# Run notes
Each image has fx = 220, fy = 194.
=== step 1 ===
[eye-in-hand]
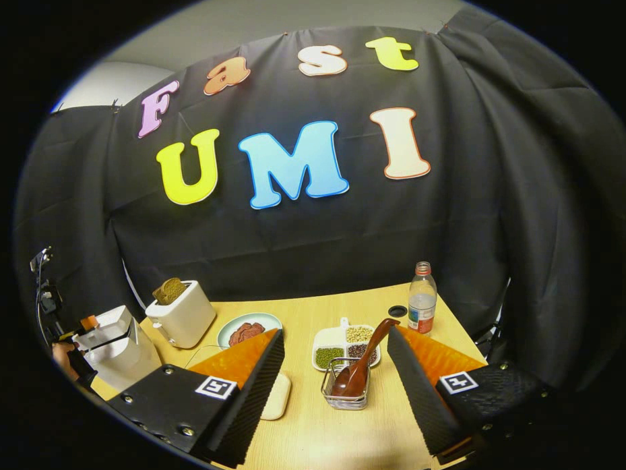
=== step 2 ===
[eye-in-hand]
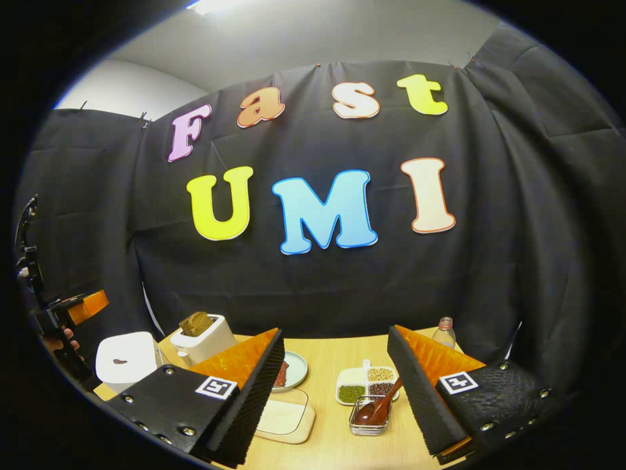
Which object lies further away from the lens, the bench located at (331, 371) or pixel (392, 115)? pixel (392, 115)
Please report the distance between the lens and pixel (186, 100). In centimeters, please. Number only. 81.9
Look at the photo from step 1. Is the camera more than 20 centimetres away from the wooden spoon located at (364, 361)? yes
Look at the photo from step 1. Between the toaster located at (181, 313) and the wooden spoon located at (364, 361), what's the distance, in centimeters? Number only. 50.8
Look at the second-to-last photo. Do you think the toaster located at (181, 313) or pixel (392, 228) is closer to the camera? toaster located at (181, 313)
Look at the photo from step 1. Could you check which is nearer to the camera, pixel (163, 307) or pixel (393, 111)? pixel (163, 307)
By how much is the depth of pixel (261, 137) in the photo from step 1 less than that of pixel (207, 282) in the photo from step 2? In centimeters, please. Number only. 16.7
